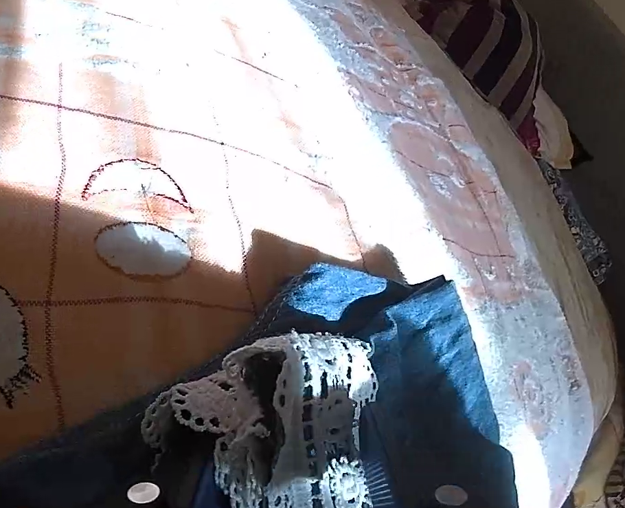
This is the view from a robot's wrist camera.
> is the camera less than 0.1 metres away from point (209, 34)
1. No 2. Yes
1.
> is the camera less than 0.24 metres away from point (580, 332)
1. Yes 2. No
2.
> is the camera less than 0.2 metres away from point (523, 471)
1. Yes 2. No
2.
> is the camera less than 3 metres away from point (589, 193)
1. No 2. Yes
2.
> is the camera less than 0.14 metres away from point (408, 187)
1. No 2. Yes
1.
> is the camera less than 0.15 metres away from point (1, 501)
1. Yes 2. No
1.
